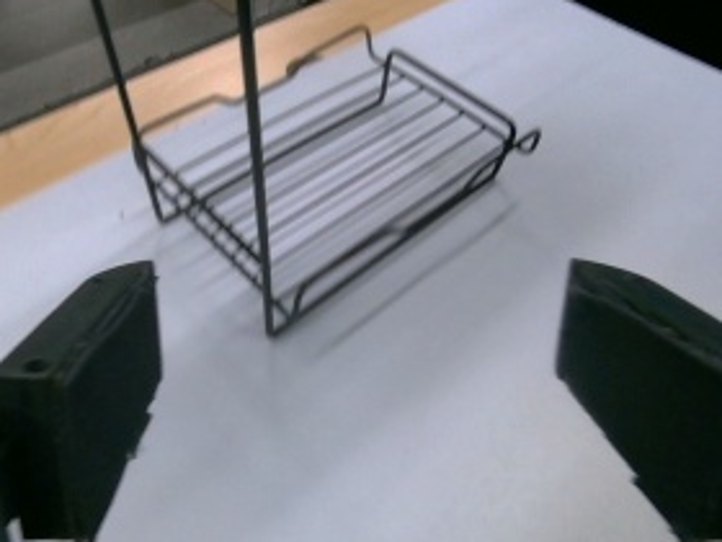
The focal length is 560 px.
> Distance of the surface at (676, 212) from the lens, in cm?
approx. 38.8 centimeters
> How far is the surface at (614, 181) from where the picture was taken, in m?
approx. 0.400 meters
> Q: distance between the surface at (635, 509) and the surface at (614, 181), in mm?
approx. 221 millimeters
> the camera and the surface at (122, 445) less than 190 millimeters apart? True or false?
true
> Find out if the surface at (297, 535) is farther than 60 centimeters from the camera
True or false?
false
